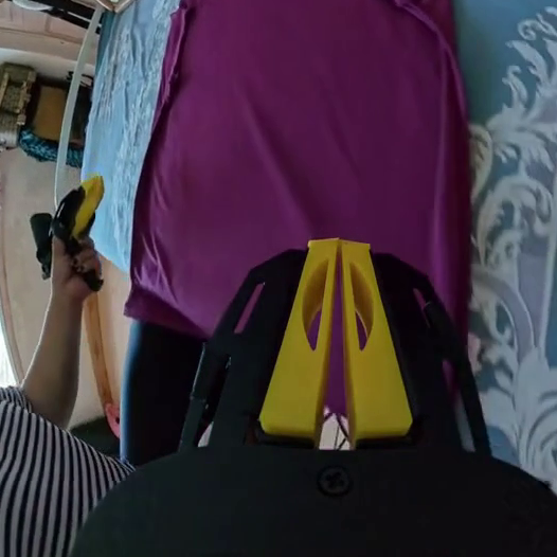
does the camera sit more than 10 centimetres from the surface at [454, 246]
yes
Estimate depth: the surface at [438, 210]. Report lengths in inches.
That's 10.8 inches.
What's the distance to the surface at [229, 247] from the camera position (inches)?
21.1 inches, roughly.
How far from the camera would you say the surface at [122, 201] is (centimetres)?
It's roughly 95.2 centimetres from the lens.
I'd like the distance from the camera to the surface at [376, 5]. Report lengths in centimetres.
Around 29.2 centimetres.
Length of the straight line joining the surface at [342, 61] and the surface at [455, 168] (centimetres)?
Looks like 23.4 centimetres.
